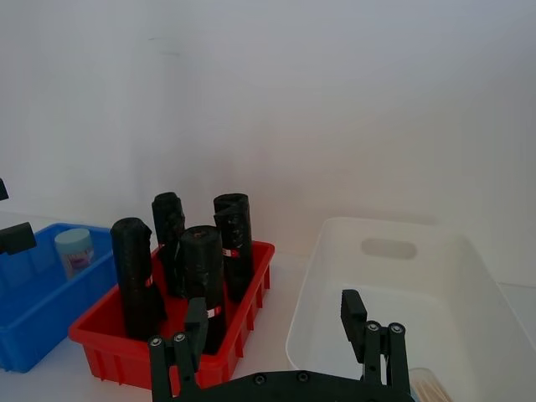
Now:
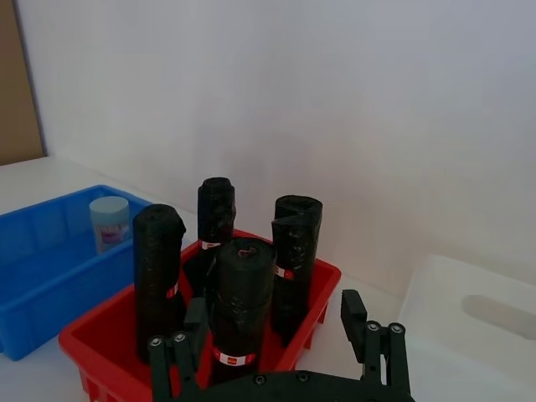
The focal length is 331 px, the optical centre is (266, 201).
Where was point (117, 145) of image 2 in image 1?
[60, 187]
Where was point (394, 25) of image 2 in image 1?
[274, 61]
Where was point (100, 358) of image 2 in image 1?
[106, 336]
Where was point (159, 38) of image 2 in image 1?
[88, 88]
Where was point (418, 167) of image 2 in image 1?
[313, 158]
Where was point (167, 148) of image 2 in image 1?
[111, 181]
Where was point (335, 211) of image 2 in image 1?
[263, 204]
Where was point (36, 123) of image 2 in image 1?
out of view
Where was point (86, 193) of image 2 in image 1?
[46, 232]
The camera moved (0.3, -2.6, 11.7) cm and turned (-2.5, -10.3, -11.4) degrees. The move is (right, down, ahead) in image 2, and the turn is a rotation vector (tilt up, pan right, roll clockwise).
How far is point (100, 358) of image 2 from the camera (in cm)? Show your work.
Match in image 1: (106, 336)
Lens distortion: small
Corrected for the turn = (106, 336) rotated by (2.5, 10.3, 11.4) degrees = (156, 285)
Parallax in y = 285 - 358 = -73 px
Pixels from centre = 285 - 201 = 84 px
Depth = (focal length * move down - pixels from centre * move ahead) / parallax = (331 * (-2.6) - 84 * 11.7) / (-73) = (-860.6 - 982.8) / (-73) = -1843.4 / (-73) = 25.3 cm
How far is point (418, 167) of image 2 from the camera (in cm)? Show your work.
Match in image 1: (313, 158)
Lens distortion: small
Corrected for the turn = (313, 158) rotated by (2.5, 10.3, 11.4) degrees = (386, 158)
Parallax in x = 386 - 418 = -32 px
Pixels from centre = 386 - 266 = 120 px
Depth = (focal length * move right - pixels from centre * move ahead) / parallax = (331 * 0.3 - 120 * 11.7) / (-32) = (99.3 - 1404) / (-32) = -1304.7 / (-32) = 40.8 cm
